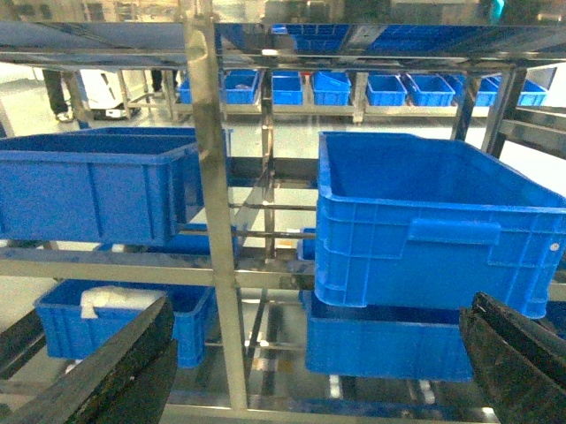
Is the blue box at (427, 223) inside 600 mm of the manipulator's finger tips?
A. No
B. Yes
B

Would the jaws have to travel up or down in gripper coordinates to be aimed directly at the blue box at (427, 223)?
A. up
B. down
B

